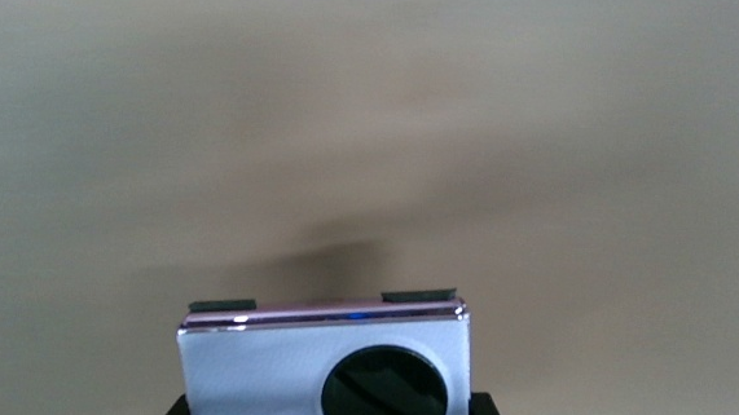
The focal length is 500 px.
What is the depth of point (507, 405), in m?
0.222
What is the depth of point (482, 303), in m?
0.199
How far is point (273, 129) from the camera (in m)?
0.162
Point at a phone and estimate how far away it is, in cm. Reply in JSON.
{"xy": [329, 406], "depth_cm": 12.9}
